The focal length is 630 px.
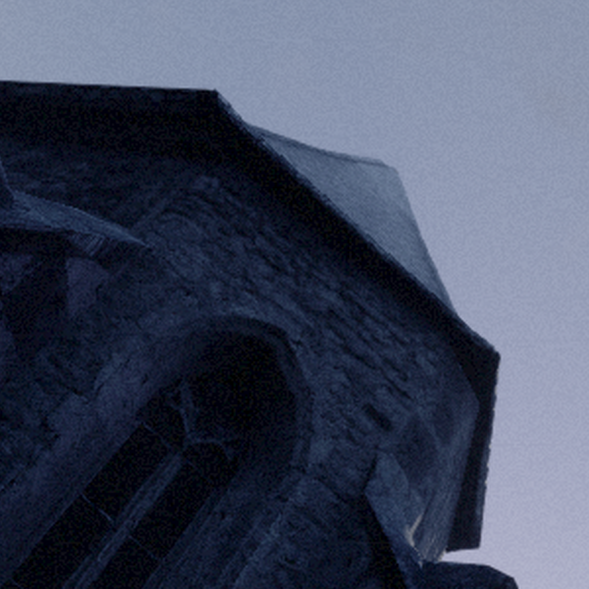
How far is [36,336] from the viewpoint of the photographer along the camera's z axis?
3452 millimetres

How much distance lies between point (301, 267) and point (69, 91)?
257 cm

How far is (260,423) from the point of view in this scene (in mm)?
4374

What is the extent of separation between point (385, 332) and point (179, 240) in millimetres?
1640

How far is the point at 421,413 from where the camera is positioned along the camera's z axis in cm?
465

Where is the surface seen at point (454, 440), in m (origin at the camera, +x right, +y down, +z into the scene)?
(1.22, 1.15, 4.95)

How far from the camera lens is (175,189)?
479cm

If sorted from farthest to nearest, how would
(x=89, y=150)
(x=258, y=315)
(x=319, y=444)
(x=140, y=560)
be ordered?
(x=89, y=150) > (x=258, y=315) > (x=319, y=444) > (x=140, y=560)

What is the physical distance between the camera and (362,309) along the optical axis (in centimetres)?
481

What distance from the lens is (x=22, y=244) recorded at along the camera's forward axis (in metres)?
3.00

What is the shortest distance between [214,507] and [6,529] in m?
1.35

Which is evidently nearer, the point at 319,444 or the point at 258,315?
the point at 319,444

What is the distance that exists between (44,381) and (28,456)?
1.52ft

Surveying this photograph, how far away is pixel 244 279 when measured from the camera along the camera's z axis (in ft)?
14.7

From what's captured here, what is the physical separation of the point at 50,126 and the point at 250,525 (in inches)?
159

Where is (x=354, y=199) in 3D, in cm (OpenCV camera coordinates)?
(53, -85, 652)

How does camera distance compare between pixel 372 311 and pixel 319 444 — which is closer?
pixel 319 444

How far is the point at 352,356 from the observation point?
4.55m

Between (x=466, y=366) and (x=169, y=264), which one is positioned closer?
(x=169, y=264)

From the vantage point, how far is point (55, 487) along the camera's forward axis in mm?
3435

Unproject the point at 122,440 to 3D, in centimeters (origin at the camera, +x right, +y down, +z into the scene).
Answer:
(-112, 95, 391)

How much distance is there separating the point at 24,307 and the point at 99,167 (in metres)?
2.31

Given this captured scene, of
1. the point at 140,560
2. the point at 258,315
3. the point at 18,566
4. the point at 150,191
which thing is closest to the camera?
the point at 18,566
